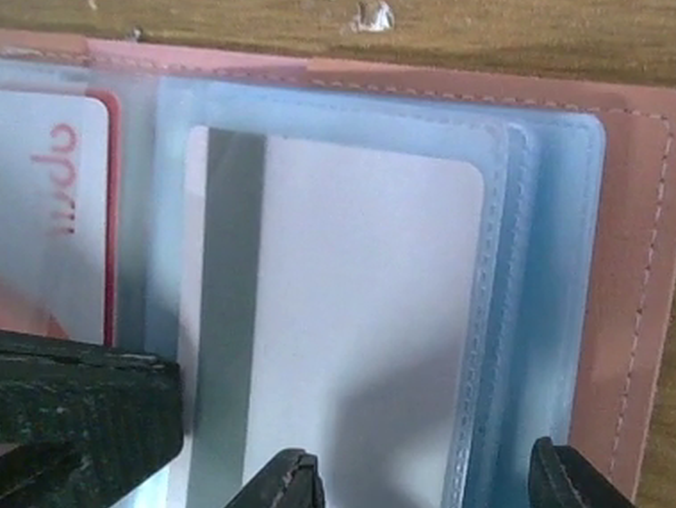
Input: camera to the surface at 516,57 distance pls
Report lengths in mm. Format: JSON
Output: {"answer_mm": 100}
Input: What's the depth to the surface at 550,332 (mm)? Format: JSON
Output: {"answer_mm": 95}
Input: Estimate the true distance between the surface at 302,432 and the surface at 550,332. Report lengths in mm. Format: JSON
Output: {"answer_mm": 40}
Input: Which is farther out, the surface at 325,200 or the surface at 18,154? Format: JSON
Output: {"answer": "surface at 18,154"}
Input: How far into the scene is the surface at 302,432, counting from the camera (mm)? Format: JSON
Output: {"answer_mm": 108}
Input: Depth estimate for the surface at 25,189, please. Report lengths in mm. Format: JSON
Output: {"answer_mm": 126}
